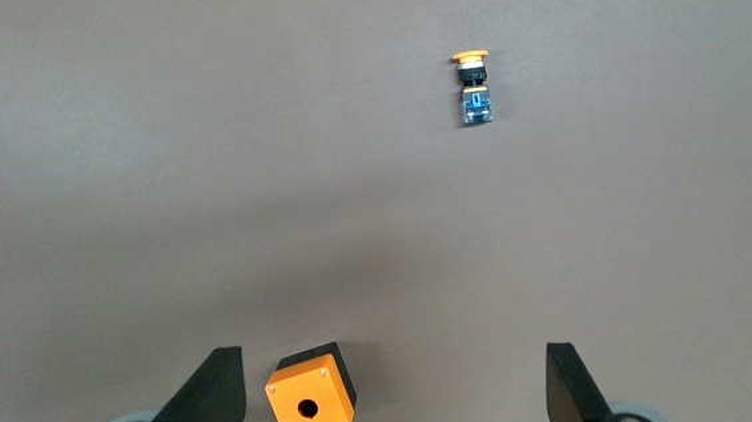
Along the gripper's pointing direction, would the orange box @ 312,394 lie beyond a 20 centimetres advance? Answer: yep
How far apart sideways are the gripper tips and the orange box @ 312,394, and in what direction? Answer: left: 111 millimetres
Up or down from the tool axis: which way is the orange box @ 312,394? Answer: down
